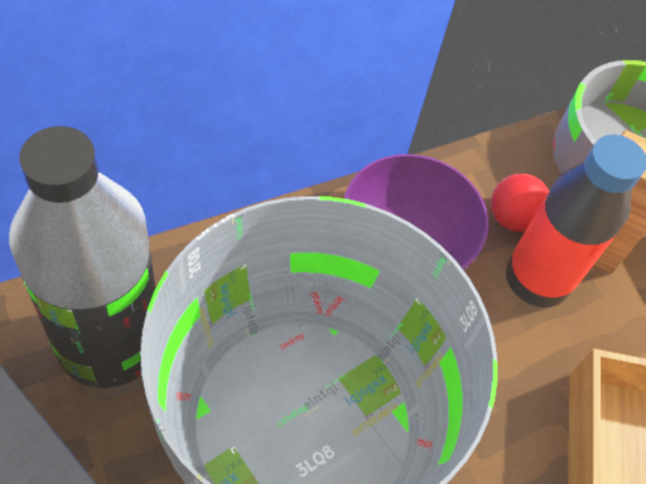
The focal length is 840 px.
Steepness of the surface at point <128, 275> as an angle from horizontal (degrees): 89°
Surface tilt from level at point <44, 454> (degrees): 0°
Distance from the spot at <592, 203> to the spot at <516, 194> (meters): 0.09 m
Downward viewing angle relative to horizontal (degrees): 59°
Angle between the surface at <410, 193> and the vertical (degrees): 41°
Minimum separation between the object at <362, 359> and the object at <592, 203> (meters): 0.09 m
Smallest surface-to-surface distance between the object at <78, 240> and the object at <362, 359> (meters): 0.01 m
